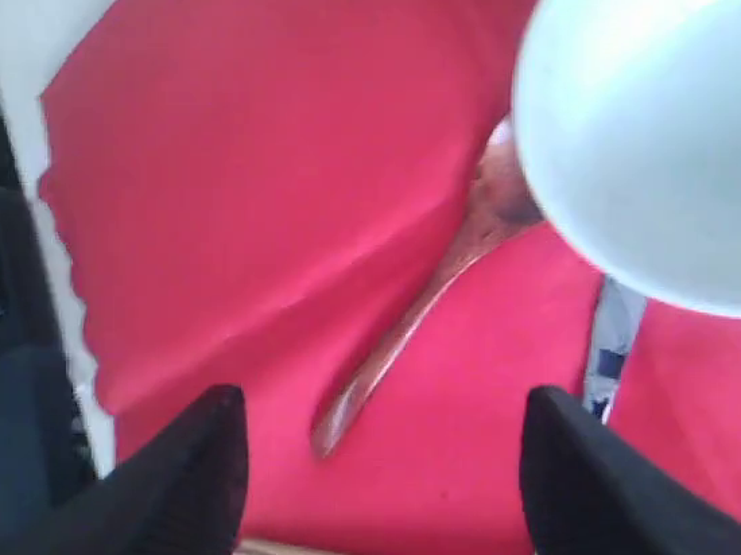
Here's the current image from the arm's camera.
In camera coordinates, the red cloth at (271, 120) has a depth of 32.8 centimeters.
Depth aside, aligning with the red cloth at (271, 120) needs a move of 5.3 centimeters left and 1.8 centimeters up.
